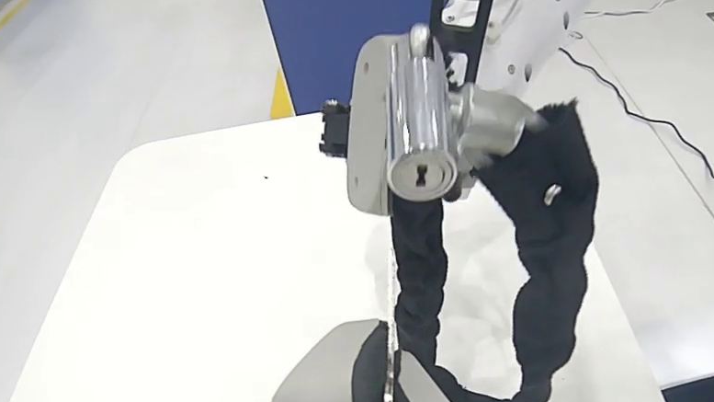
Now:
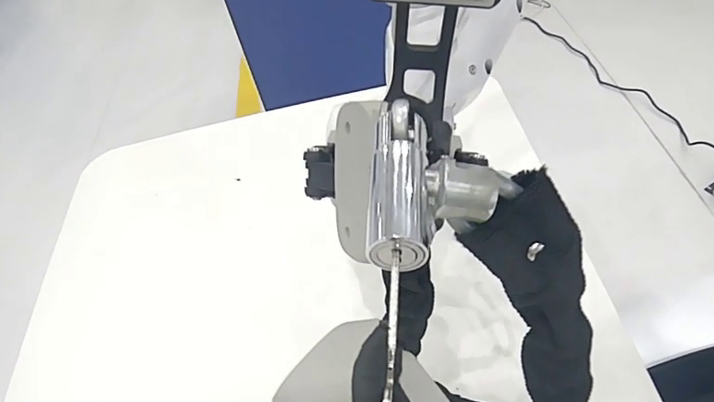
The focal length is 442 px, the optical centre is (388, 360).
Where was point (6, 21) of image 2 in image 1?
[55, 22]
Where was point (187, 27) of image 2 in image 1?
[227, 38]
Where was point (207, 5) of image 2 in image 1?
[248, 19]
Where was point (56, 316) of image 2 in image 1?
[81, 295]
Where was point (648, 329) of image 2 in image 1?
[664, 353]
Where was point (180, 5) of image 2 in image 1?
[223, 18]
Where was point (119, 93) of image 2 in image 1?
[157, 97]
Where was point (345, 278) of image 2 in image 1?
[362, 275]
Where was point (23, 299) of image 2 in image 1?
[48, 286]
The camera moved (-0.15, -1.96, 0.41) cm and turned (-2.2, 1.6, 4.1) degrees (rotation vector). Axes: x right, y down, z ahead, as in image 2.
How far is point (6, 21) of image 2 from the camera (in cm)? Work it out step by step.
In image 1: (55, 22)
Lens distortion: too large to triangulate
Depth by eye ≈ 274.2 cm
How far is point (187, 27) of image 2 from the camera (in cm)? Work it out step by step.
In image 1: (227, 38)
Lens distortion: too large to triangulate
Depth by eye ≈ 221.3 cm
